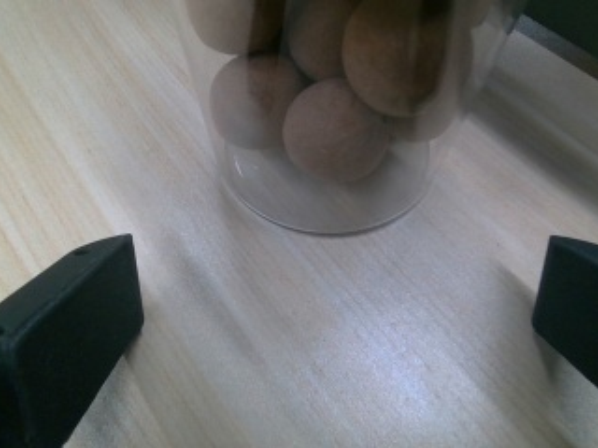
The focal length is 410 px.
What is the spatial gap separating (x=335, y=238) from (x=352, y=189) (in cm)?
2.3

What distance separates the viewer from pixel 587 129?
0.518ft

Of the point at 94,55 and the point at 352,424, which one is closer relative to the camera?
the point at 352,424

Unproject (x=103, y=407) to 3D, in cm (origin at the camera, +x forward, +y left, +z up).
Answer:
(11.3, 5.5, -5.2)

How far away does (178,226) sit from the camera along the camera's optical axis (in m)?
0.14

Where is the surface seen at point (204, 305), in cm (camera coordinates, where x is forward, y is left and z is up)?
(12.8, 3.0, -2.6)

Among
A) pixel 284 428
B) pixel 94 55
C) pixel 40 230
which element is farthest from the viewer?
pixel 94 55

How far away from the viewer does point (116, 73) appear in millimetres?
172

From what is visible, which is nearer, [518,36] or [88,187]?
[88,187]

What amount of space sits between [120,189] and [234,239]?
0.154 feet

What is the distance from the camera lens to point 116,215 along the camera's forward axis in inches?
5.59

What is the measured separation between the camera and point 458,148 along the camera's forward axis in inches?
6.10

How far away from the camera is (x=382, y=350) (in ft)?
0.40

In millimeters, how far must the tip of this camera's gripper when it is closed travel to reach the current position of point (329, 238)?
27

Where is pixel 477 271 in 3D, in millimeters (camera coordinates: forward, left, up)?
(133, -59, -16)

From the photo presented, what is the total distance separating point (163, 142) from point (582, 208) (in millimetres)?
155

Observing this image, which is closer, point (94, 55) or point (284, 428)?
point (284, 428)

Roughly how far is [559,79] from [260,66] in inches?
5.72

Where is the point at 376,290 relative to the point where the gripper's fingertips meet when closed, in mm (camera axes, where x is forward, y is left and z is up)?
(18, -16, -15)

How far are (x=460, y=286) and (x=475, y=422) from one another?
40mm

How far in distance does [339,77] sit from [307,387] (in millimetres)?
85

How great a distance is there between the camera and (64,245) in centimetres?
13.7

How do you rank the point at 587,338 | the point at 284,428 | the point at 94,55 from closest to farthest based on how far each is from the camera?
the point at 587,338, the point at 284,428, the point at 94,55

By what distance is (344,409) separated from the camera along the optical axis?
115mm

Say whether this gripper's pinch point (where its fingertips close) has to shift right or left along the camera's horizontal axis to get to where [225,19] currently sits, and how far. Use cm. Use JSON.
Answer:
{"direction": "left", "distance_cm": 2.5}

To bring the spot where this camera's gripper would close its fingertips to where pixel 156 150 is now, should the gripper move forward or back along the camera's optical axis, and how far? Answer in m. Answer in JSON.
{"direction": "forward", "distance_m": 0.042}

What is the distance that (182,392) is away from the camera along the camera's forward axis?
117 millimetres
